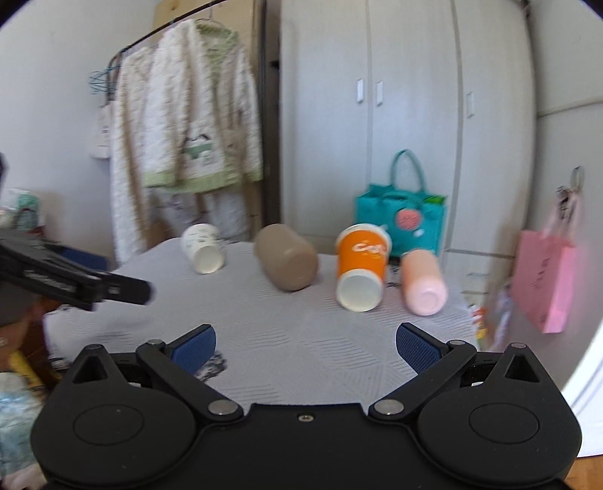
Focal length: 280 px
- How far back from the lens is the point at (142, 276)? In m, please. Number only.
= 0.439
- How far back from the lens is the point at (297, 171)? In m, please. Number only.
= 1.088
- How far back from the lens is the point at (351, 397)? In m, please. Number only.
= 0.238
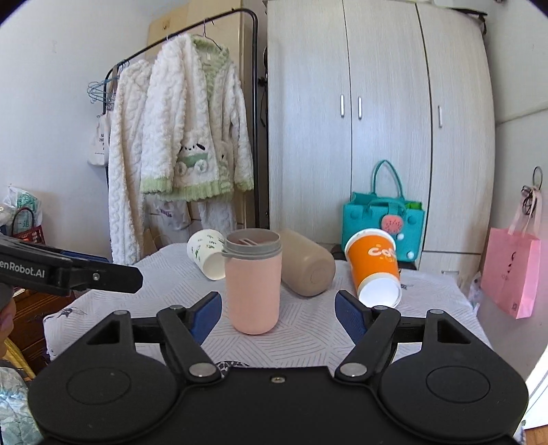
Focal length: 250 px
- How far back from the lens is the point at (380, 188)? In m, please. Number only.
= 0.977
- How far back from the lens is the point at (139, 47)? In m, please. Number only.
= 1.171
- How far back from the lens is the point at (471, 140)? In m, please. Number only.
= 0.809
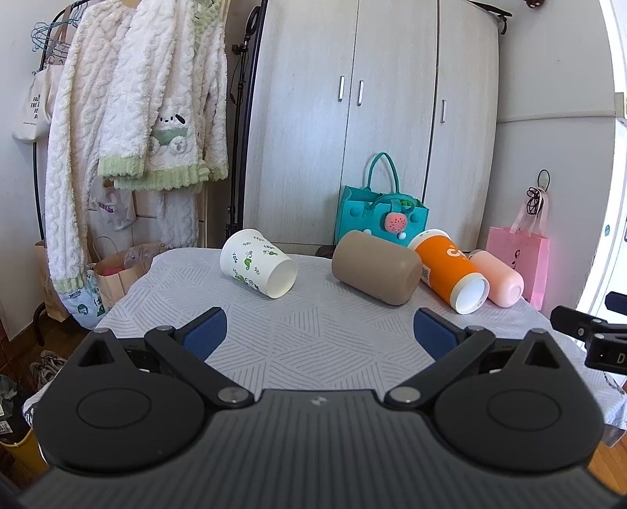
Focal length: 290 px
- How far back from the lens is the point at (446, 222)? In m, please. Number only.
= 1.181
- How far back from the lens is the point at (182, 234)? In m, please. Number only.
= 1.018
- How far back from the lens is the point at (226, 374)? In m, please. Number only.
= 0.215
